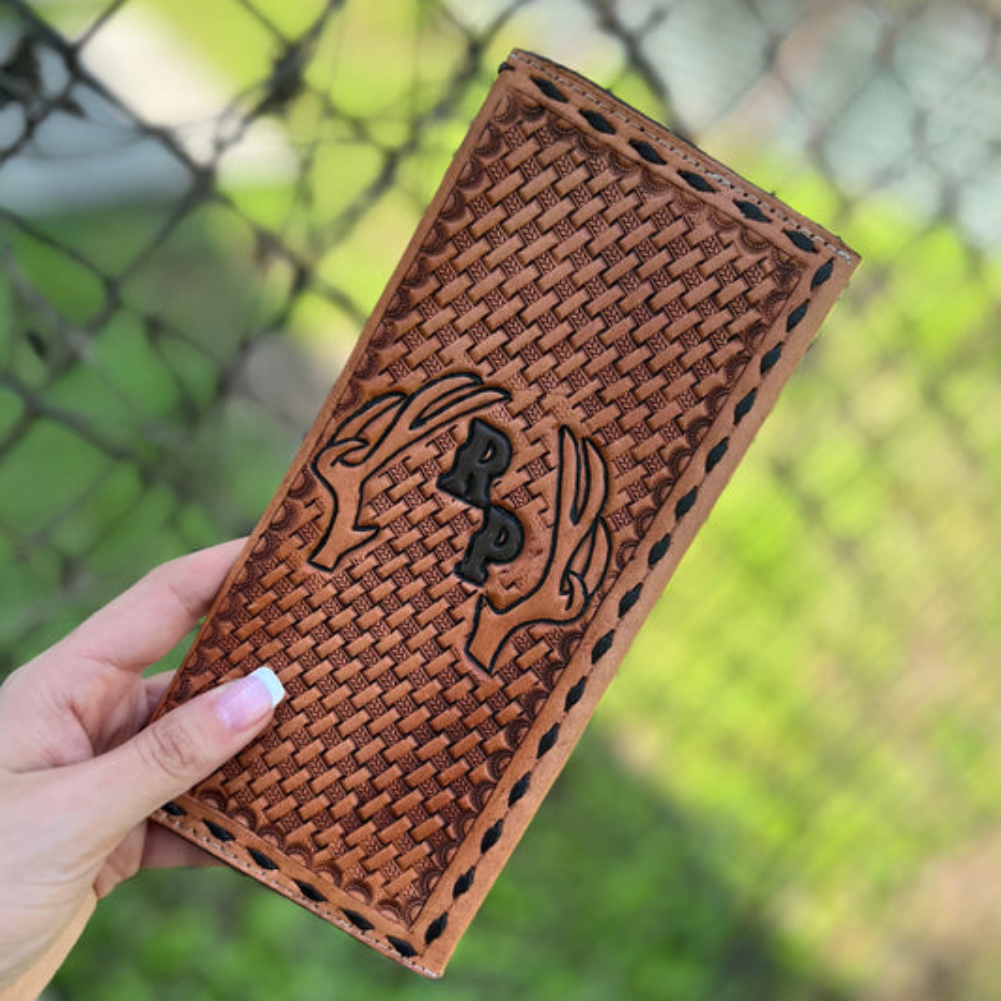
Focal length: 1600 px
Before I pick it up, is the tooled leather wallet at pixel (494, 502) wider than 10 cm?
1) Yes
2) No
2
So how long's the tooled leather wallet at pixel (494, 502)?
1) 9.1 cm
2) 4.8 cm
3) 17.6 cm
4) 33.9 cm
3
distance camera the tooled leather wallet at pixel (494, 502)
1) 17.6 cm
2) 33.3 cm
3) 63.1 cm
2
